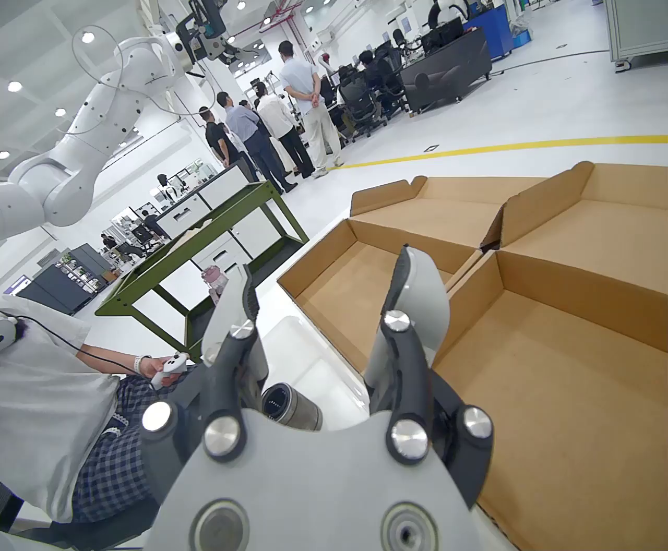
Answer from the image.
3D distance between the metal cylinder located at <293, 404> and the surface at <201, 146> (m): 6.69
the metal cylinder located at <293, 404> depth (from camera) (m): 0.29
the surface at <201, 146> depth (m): 5.64
distance to the surface at <352, 147> minus distance to the surface at <309, 262> (m): 3.62
